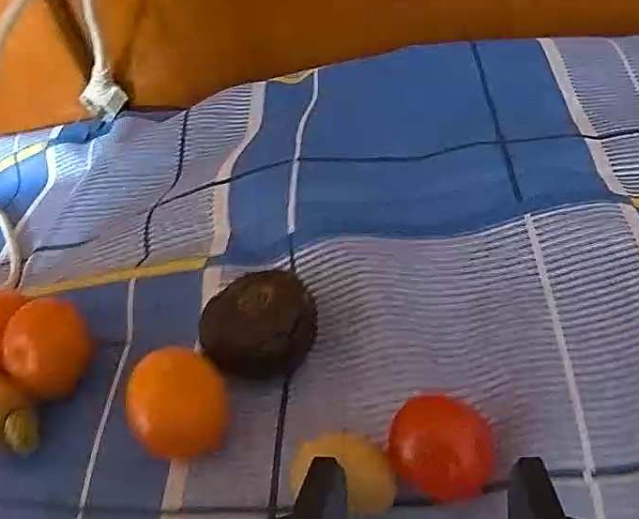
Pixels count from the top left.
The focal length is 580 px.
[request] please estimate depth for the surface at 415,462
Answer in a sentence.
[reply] That's 13.9cm.
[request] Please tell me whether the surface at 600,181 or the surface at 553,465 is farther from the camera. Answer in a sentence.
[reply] That's the surface at 600,181.
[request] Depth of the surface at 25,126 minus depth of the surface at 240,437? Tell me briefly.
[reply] by 21.3cm
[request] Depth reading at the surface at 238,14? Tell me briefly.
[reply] Close to 33.6cm.
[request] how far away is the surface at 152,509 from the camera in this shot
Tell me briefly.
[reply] Estimated at 17.3cm.
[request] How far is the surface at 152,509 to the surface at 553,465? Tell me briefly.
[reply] Looks like 12.7cm.
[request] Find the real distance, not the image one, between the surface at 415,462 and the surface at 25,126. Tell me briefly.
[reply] Somewhere around 39.2cm.
